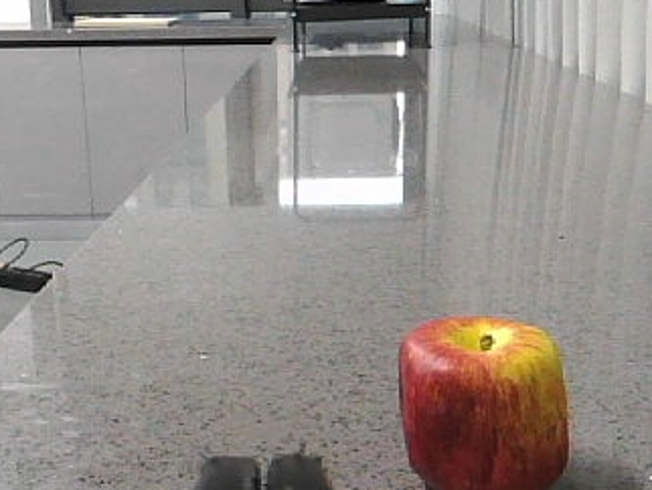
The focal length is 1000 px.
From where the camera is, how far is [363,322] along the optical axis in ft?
1.975

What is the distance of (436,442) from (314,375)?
0.480ft

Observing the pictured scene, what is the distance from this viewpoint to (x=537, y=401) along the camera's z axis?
0.368m

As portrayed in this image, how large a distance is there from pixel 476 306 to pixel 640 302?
99 millimetres

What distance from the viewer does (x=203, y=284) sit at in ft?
2.227

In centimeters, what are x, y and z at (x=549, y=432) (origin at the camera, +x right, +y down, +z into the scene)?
(8.2, 6.9, 37.2)

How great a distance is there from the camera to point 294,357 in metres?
0.543

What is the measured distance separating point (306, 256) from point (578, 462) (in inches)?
13.96

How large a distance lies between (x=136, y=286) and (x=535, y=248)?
298 mm

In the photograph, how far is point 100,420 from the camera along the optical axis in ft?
1.531

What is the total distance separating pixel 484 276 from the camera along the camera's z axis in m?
0.692

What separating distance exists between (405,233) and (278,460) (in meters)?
0.693

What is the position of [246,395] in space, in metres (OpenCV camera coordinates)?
(-0.040, 0.075, 0.495)

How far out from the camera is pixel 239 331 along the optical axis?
23.14 inches

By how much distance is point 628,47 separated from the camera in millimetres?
1678

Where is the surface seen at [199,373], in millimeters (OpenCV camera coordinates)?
(-67, 68, 522)

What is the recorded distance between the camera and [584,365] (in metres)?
0.532
